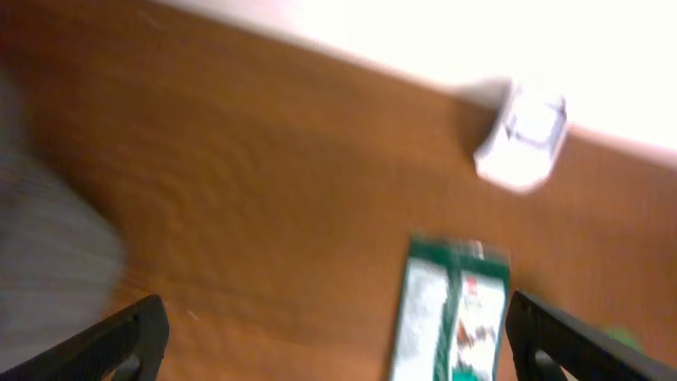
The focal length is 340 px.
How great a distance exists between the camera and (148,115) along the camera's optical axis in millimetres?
467

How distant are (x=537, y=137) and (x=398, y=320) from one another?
31.8 centimetres

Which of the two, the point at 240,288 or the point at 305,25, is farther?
the point at 305,25

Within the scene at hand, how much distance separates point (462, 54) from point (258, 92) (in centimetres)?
30.4

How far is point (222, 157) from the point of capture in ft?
1.530

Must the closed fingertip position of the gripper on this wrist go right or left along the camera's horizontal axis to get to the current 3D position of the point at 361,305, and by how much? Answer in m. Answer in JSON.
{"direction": "right", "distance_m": 0.028}

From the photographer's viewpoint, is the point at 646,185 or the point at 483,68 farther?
the point at 646,185

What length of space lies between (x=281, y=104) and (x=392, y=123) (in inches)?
6.72

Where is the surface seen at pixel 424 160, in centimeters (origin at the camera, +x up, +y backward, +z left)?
(4.6, -51.8, -12.8)

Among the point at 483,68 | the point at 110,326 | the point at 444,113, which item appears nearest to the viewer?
the point at 110,326

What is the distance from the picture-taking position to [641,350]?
478 millimetres

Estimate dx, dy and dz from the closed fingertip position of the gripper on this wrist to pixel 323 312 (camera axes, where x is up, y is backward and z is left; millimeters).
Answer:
(-117, -329, 20)

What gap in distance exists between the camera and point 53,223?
318 mm

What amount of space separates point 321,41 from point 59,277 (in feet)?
1.481

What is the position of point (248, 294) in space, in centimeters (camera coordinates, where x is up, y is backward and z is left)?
(-12.6, -41.6, 11.1)

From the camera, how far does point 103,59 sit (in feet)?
1.582

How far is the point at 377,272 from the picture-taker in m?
0.452

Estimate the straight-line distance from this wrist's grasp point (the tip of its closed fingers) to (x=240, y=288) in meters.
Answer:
0.354

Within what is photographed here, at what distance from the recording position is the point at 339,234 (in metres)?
0.459

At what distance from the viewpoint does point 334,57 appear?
1.806 feet

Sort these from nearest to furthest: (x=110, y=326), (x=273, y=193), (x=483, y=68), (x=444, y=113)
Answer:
(x=110, y=326) < (x=273, y=193) < (x=483, y=68) < (x=444, y=113)

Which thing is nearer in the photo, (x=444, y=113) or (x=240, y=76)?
(x=240, y=76)

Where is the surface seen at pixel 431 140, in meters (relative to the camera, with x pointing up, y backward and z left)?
(0.078, -0.532, -0.141)

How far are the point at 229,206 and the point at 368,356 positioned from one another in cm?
25.6

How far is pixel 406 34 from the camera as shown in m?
0.488

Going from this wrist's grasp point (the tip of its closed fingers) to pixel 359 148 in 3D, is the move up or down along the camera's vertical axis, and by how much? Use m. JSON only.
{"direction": "up", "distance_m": 0.096}

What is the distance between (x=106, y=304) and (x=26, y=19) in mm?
422
